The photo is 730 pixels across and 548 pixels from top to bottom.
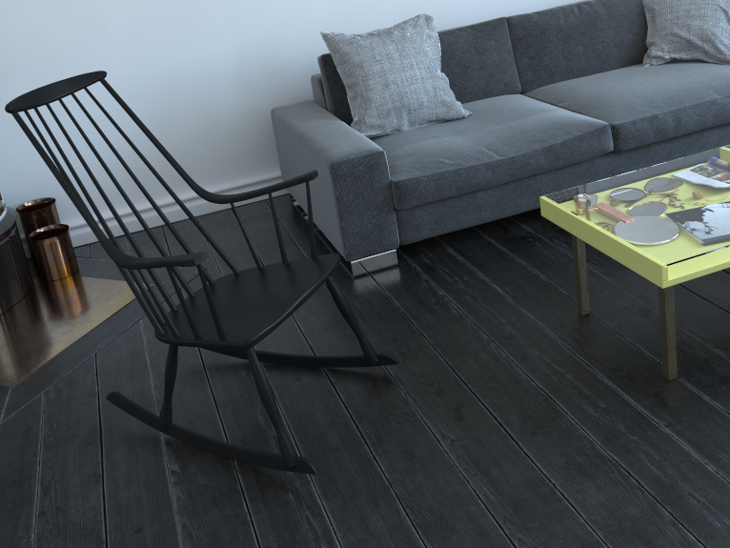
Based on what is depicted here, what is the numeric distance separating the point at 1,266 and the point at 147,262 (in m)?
1.54

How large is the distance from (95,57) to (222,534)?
2417mm

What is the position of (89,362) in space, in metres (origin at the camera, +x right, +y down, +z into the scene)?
(-0.96, 0.30, 2.97)

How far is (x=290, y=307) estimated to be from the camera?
88.4 inches

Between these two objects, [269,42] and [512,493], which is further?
[269,42]

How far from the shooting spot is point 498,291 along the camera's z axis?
300 cm

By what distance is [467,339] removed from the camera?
274cm

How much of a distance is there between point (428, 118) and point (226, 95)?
1.04m

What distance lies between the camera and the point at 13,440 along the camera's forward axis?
2606 mm

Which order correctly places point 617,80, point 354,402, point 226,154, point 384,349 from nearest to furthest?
1. point 354,402
2. point 384,349
3. point 617,80
4. point 226,154

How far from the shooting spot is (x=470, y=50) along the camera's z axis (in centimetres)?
385

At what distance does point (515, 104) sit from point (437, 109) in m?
0.39

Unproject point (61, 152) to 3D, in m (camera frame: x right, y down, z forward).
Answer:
(-0.87, -0.35, 2.36)

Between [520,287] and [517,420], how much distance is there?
758 mm

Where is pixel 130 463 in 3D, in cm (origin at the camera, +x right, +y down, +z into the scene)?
(-65, 52, 242)

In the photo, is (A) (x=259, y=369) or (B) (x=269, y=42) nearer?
(A) (x=259, y=369)

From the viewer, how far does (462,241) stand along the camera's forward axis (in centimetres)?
342

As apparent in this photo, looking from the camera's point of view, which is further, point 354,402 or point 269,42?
point 269,42

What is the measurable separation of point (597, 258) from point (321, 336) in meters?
1.05

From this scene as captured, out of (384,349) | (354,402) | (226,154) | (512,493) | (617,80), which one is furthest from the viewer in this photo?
(226,154)

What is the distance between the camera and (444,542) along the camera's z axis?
1996 mm

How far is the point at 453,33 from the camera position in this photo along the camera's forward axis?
12.6 ft

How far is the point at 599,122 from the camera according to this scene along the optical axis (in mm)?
3352
